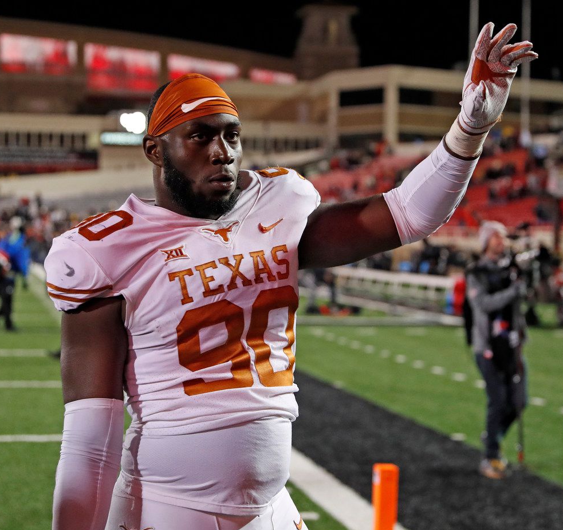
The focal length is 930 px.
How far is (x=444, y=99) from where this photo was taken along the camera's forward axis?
66.5 metres

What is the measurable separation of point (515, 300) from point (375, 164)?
157 ft

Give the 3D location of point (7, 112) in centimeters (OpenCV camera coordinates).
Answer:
(-2231, -1241, 7550)

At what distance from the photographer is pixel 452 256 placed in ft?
80.1

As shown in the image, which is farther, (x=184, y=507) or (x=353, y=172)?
(x=353, y=172)

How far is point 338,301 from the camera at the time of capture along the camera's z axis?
72.8 feet

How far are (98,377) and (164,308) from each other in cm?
23

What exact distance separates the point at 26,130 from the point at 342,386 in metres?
65.0

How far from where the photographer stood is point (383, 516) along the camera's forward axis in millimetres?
3590

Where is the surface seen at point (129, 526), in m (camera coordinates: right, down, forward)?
(-0.36, 0.62, 2.20)

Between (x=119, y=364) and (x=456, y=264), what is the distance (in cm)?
2255

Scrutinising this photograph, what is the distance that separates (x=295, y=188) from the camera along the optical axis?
8.03 ft

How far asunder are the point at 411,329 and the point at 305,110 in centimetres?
5773

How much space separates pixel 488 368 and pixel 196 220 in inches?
198

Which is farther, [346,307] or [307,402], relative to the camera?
[346,307]

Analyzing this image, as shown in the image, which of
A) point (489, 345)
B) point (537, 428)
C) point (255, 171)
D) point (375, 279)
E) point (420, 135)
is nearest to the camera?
point (255, 171)

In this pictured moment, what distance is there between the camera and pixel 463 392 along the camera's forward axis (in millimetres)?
10443

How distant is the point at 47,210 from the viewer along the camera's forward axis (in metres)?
48.2

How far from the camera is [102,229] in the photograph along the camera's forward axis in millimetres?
2231

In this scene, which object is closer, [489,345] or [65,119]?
[489,345]

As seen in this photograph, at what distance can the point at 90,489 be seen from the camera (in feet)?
7.03

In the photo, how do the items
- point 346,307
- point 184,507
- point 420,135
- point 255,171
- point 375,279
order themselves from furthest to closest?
point 420,135
point 375,279
point 346,307
point 255,171
point 184,507

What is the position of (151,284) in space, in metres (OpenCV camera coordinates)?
(-0.31, 0.05, 2.21)
